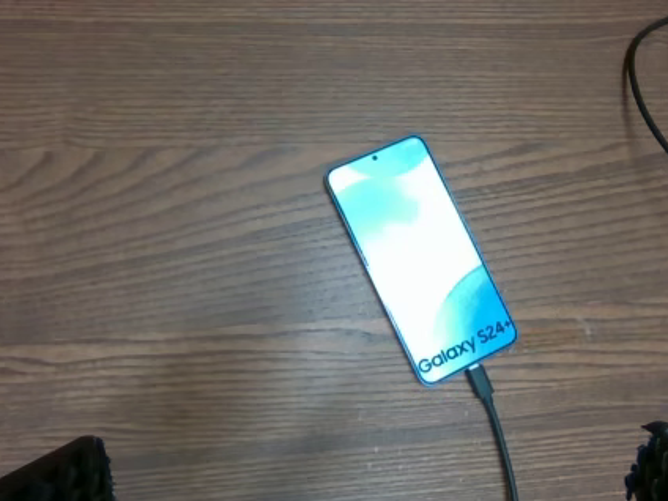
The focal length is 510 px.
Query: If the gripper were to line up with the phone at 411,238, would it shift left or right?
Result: right
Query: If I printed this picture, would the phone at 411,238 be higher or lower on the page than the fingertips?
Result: higher
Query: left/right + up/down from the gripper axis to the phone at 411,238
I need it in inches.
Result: right 1.4 in, down 2.0 in
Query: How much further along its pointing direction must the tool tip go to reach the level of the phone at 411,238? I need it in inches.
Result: 9.9 in
